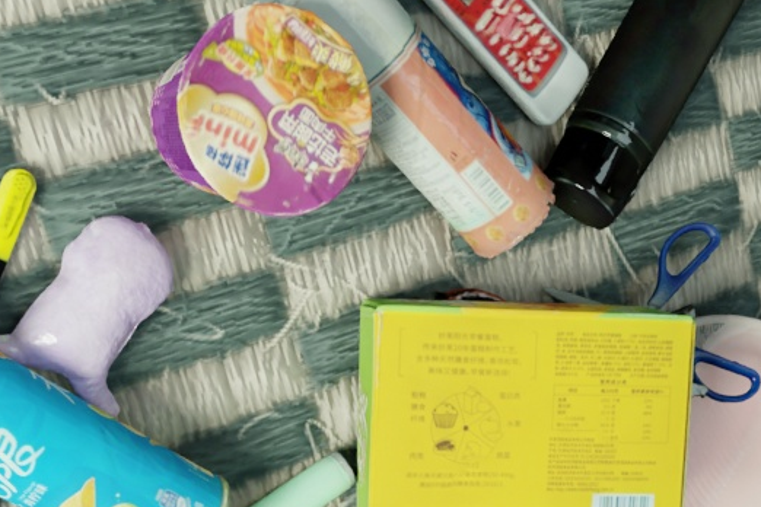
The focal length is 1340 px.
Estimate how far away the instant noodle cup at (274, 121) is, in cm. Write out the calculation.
Edge pixels: (149, 110), (371, 110)
Actual size across the view ~ 12.5 cm
Size in pixels = 371 - 149 = 222 px
Distance = focal length * actual size / size in pixels = 1340 * 12.5 / 222 = 75.5 cm
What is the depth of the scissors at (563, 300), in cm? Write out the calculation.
Edge pixels: (434, 292), (706, 393)
Actual size across the view ~ 19.6 cm
Size in pixels = sqrt((706 - 434)**2 + (393 - 292)**2) = 290 px
Distance = focal length * actual size / size in pixels = 1340 * 19.6 / 290 = 90.6 cm
